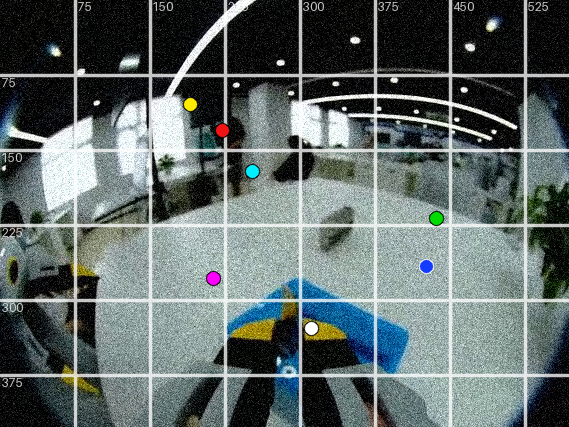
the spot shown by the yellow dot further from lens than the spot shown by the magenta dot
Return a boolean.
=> True
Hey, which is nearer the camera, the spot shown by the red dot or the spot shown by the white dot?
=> The spot shown by the white dot, it seems.
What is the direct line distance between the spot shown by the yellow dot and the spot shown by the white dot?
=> Somewhere around 210 centimeters.
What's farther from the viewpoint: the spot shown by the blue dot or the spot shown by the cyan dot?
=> My answer is the spot shown by the cyan dot.
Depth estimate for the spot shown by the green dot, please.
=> Depth: 55 centimeters.
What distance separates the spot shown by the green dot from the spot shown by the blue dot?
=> I get 37 centimeters.
